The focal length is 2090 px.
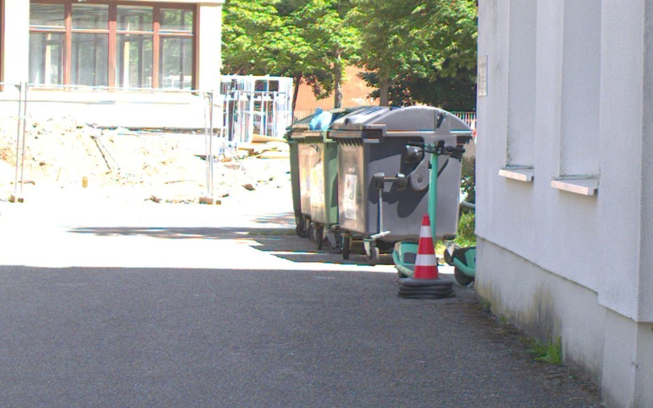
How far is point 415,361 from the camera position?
12.0 metres

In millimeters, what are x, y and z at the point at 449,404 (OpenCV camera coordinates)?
(609, 986, 10407)

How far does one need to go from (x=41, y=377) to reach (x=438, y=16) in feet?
187

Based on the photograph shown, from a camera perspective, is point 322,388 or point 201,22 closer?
point 322,388

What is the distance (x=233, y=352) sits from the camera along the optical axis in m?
12.3

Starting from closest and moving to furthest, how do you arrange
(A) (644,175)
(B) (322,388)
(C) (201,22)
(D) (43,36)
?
(A) (644,175), (B) (322,388), (D) (43,36), (C) (201,22)

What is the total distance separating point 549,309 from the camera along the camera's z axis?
12787 millimetres

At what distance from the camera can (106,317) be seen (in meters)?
14.1

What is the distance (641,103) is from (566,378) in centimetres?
219

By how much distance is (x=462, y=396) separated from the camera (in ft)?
34.7

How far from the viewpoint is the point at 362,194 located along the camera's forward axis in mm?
19328

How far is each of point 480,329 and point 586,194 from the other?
2665 mm

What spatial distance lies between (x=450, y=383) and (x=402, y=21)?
58.0m

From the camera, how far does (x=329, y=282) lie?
55.5 feet

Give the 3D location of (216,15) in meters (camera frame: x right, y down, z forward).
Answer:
(-3.08, -5.24, 58.48)

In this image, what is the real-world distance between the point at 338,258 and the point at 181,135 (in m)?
27.3

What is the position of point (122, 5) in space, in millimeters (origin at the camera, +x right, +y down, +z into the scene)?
(-5652, -5478, 57794)

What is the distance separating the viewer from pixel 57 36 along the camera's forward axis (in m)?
68.6

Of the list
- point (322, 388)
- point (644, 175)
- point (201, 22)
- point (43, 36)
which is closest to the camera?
point (644, 175)

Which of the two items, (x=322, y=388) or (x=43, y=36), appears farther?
(x=43, y=36)

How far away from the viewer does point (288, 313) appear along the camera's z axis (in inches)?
576

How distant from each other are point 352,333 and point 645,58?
161 inches
